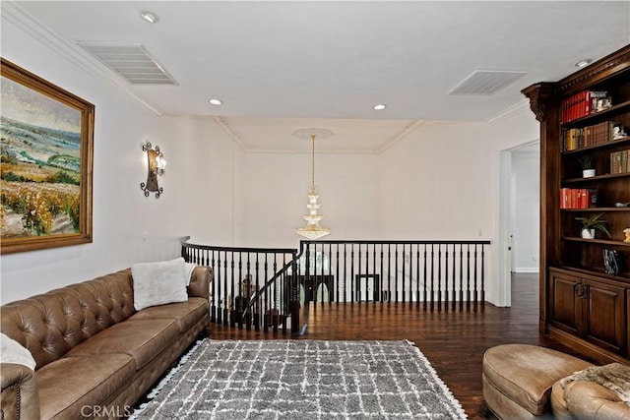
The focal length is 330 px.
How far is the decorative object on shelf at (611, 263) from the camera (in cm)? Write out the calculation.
Edges: (612, 249), (612, 274)
Actual span ≈ 25.5 cm
Span in pixels = 274 − 249 = 25 px
Distance from the camera = focal length × actual span ÷ span in pixels = 330 × 25.5 ÷ 25 = 336.6 cm
